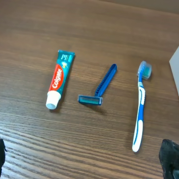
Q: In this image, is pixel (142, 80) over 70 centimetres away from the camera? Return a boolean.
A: False
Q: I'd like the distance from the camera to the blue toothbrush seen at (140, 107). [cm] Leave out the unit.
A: 26.1
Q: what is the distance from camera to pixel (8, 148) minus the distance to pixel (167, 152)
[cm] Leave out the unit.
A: 11.9
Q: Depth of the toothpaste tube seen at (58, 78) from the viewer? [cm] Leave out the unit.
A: 26.9
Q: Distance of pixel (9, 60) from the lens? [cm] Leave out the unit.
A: 31.2
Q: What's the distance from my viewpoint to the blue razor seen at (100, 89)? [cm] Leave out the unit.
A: 27.9
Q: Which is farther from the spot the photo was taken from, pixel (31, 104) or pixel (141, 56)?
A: pixel (141, 56)
